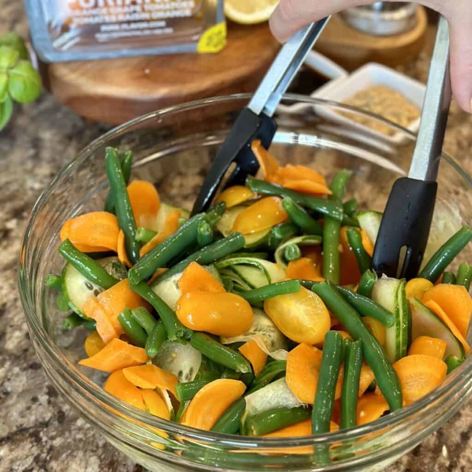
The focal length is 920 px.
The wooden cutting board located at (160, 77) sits 729 millimeters from the camera.
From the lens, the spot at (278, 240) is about 583 millimeters away.
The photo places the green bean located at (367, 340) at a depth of 506 millimeters.
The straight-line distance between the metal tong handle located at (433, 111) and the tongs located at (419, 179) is 39 millimeters.
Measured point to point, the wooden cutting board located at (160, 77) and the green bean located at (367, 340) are 317 millimeters apart.
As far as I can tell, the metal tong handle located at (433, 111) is 525 millimeters from the camera.
